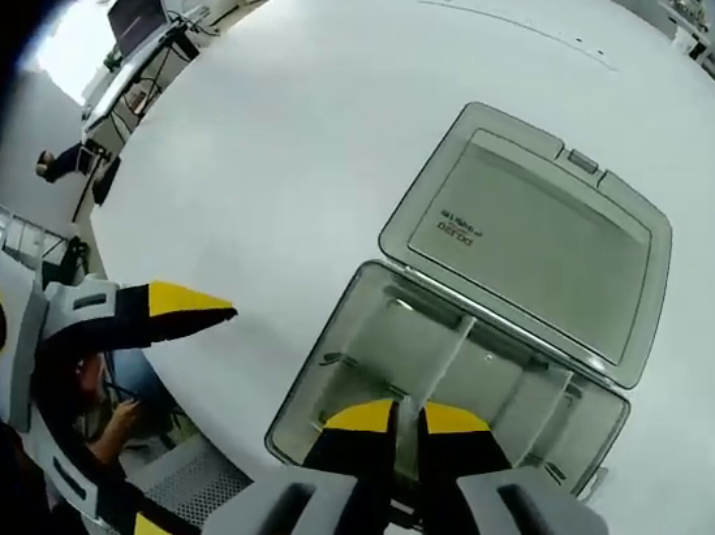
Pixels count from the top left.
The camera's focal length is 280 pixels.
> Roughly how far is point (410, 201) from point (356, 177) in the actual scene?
About 7.2 cm apart.
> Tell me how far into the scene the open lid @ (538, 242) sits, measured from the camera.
12.7 cm or so.
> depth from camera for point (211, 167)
Looks like 24.6 cm.
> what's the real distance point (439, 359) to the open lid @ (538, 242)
Around 8.9 cm.
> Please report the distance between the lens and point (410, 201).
13.6 cm or so.
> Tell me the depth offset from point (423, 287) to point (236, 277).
Estimated 7.9 cm.
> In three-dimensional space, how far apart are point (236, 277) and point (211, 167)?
13.4 cm
